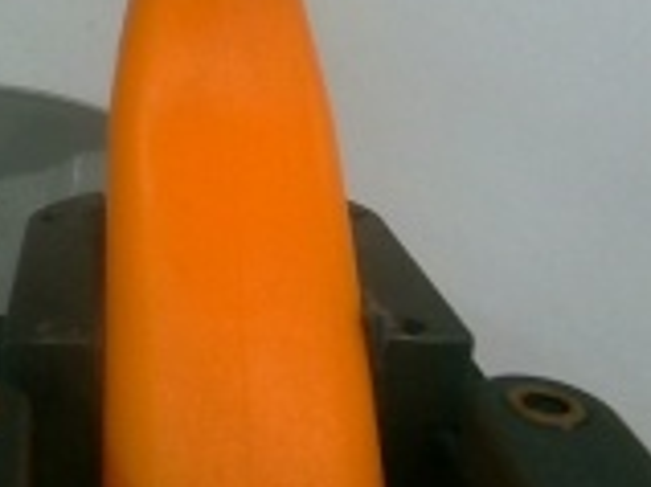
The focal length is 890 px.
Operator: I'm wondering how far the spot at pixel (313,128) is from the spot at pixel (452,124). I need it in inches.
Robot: about 6.6 in
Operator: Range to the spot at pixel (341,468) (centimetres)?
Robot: about 7.5 cm
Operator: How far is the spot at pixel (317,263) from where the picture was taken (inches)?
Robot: about 3.3 in
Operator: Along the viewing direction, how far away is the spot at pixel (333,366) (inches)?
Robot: about 3.1 in
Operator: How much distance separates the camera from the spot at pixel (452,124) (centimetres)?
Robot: about 25.3 cm
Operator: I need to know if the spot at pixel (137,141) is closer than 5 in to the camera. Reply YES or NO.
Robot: YES
